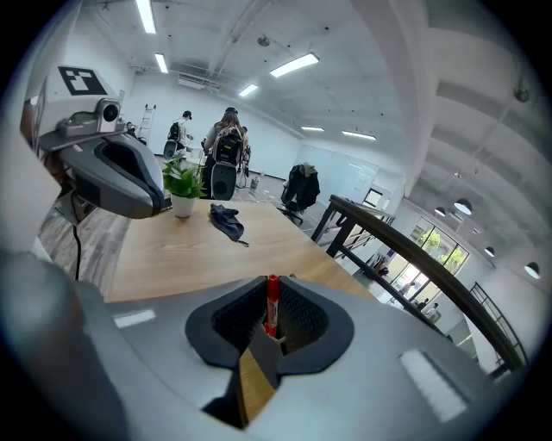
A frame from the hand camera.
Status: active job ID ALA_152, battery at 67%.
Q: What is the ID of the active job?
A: The active job ID is ALA_152.
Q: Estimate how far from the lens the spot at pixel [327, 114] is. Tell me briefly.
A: Maybe 380 centimetres.
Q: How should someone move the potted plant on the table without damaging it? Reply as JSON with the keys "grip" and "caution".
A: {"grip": "Hold the white pot firmly around its sides", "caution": "Keep it upright and avoid pulling or crushing the leaves"}
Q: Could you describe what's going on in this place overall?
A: This is a bright, open indoor space with white walls and long ceiling lights, seen over a wooden table that holds a potted plant and a dark piece of cloth. A few people are standing in the background, and a robot gripper with dark jaws is in the foreground. On the right, a dark railing runs along the edge, with hanging lamps and windows beyond it.
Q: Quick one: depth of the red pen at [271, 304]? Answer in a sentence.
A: The camera is 10 centimetres from the red pen at [271, 304].
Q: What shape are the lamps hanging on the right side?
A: Rounded domes
